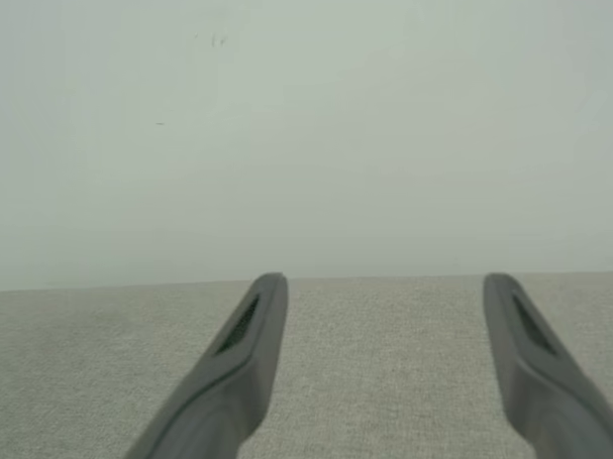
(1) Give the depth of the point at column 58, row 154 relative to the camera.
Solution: 29.8 inches
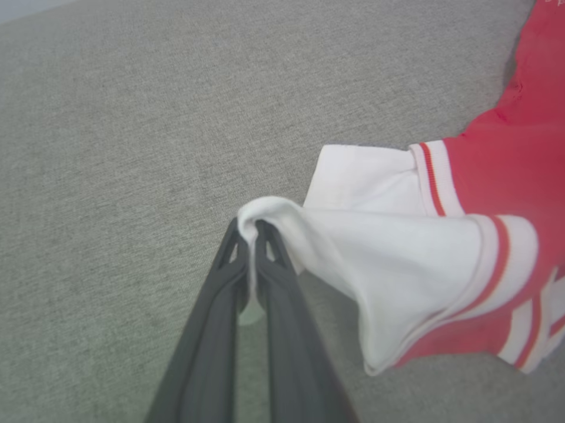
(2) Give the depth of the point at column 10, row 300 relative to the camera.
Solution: 5.2 inches
